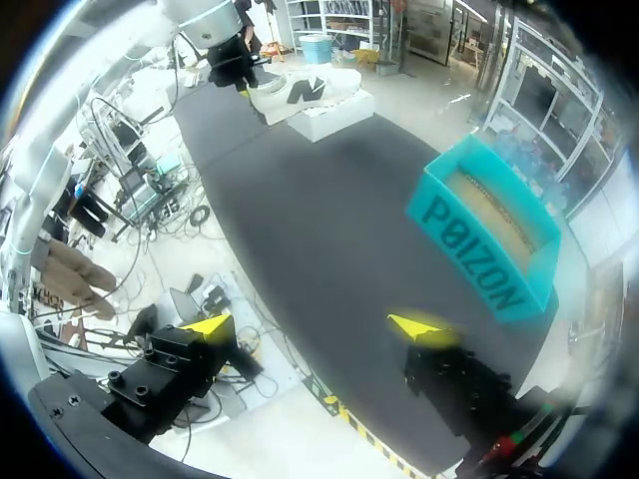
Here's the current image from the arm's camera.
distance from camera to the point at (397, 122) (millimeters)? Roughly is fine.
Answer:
About 1876 mm
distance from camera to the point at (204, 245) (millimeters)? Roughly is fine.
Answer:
About 1422 mm
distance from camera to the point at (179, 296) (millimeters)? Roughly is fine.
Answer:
About 993 mm
